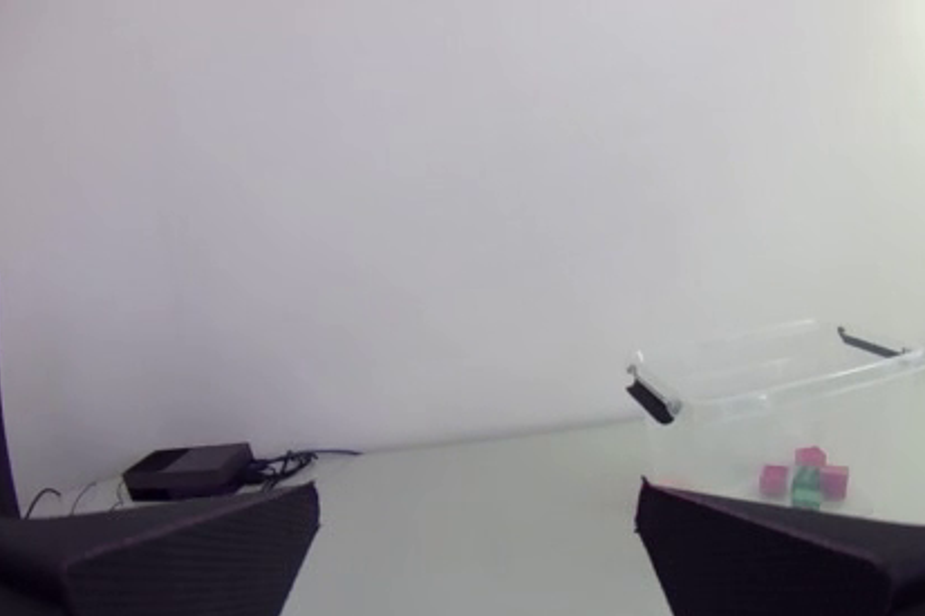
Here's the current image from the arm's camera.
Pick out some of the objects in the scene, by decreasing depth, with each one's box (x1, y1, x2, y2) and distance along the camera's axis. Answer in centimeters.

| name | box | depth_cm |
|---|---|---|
| pink cube | [820, 466, 849, 502] | 38.9 |
| green cube | [793, 466, 822, 497] | 38.5 |
| pink cube | [759, 464, 788, 497] | 38.1 |

